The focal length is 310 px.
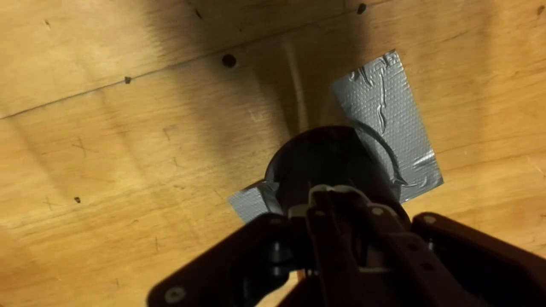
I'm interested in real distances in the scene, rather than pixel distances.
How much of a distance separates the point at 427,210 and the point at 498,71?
0.408ft

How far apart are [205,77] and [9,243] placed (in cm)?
23.0

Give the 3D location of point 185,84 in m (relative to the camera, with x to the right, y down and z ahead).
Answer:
(-0.061, -0.048, 0.213)

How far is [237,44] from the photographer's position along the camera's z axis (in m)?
0.203

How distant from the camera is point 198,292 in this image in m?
0.084

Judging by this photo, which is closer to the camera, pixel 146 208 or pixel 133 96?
pixel 133 96

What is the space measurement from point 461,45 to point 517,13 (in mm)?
37

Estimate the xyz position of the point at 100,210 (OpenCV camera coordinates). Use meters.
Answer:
(-0.144, 0.046, 0.259)

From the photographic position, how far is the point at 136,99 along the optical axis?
0.216 metres

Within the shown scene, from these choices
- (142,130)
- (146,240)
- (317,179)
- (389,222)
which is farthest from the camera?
(146,240)

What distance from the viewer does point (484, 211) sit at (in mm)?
281

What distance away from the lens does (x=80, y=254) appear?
0.920ft

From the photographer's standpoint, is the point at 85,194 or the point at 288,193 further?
the point at 85,194

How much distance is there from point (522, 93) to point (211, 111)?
22.7 centimetres

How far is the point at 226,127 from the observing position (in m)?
0.230

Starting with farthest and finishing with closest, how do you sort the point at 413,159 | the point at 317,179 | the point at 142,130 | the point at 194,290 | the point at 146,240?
the point at 146,240
the point at 413,159
the point at 142,130
the point at 317,179
the point at 194,290

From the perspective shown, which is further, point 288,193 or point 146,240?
point 146,240

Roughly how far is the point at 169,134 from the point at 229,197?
0.231 feet

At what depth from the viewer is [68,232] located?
0.268 m

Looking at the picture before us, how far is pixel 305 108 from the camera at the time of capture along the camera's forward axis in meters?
0.226

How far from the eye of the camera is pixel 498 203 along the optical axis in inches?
10.92

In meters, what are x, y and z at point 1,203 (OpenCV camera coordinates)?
(-0.218, 0.038, 0.250)

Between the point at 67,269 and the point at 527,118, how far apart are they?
1.342 ft
